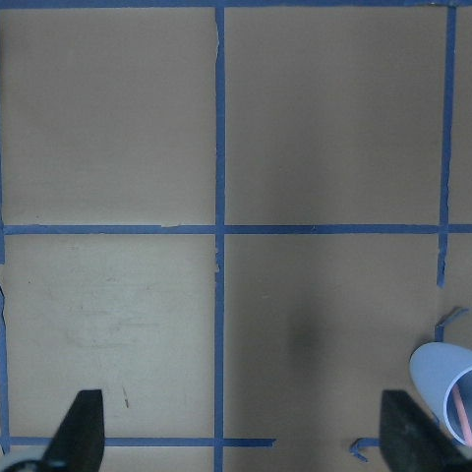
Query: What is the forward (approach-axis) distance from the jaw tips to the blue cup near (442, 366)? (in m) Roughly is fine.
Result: 0.28 m.
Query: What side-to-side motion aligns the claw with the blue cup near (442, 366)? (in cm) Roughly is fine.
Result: Right 22 cm.
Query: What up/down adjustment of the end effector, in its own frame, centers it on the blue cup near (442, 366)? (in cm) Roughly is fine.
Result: Down 10 cm.
